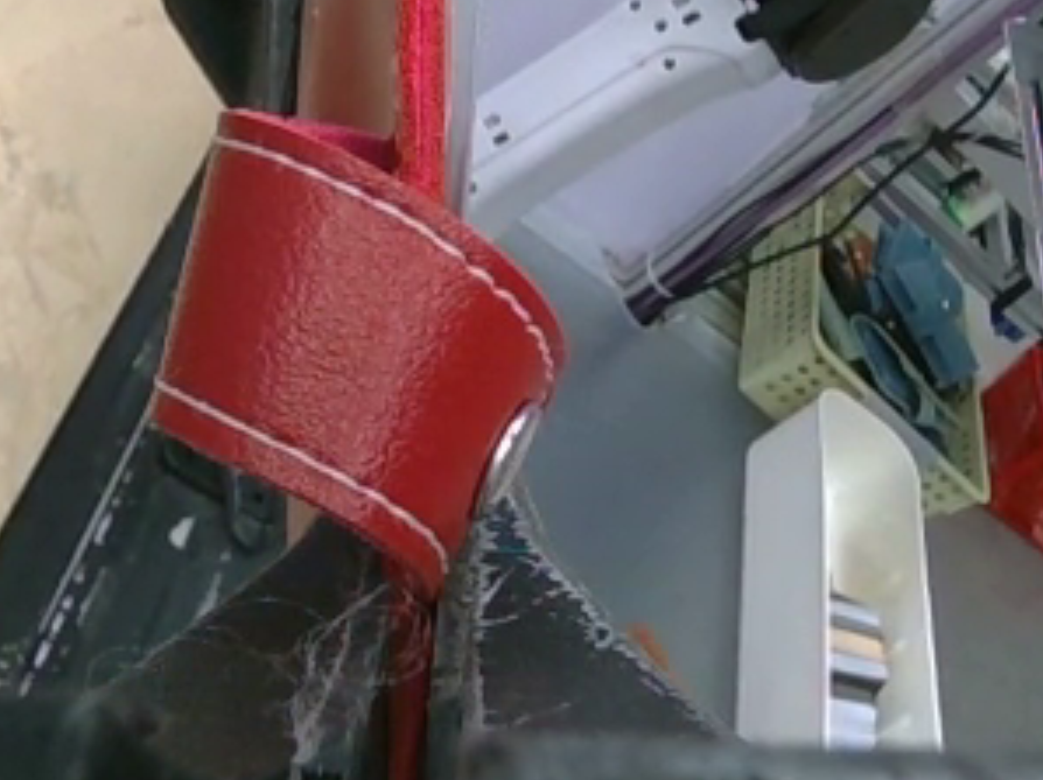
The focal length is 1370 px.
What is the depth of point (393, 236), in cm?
8.7
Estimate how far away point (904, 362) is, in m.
1.101
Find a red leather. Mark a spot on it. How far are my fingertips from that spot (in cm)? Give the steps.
Where the fingertips would meet: at (442, 465), depth ≈ 14.8 cm
Red leather: at (355, 348), depth ≈ 8.6 cm
Forward = object depth - fingertip depth = 8.6 - 14.8 = -6.2 cm
Right of the fingertips ≈ -0.2 cm
Down from the fingertips ≈ -1.8 cm
Distance = √(forward² + right² + down²) = √((-6.2)² + (-0.2)² + (-1.8)²) = 6.5 cm
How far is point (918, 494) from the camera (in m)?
0.966
